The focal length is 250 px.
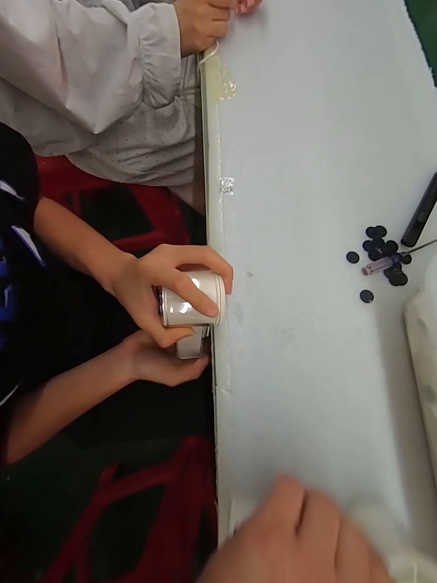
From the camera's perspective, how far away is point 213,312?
21.5 centimetres

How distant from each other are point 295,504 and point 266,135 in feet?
1.54

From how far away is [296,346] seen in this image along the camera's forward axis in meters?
0.27

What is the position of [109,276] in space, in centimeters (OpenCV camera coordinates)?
(-11.4, -1.7, 25.8)

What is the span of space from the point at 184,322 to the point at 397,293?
244 millimetres

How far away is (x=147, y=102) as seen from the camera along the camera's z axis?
41.2cm

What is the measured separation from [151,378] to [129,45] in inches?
17.60

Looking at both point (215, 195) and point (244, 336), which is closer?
point (244, 336)

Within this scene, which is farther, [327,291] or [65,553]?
[65,553]

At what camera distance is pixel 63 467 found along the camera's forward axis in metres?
0.82

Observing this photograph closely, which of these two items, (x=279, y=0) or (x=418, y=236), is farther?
(x=279, y=0)

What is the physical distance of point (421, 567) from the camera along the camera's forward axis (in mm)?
174

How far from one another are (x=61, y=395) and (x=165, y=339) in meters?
0.18

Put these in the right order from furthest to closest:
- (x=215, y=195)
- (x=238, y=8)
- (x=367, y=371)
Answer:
(x=238, y=8) → (x=215, y=195) → (x=367, y=371)

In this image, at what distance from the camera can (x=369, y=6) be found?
0.38 m

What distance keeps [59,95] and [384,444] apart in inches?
21.42

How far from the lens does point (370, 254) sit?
28.8 centimetres

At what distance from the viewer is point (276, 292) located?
0.918 feet

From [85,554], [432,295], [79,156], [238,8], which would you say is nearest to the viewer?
[432,295]

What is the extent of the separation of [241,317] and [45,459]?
95.3cm

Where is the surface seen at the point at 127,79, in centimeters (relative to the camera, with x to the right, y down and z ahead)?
(-13.0, -30.5, 33.2)

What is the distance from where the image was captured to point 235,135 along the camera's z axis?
39.7 centimetres

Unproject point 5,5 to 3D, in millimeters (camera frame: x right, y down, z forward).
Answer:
(-217, -291, 232)
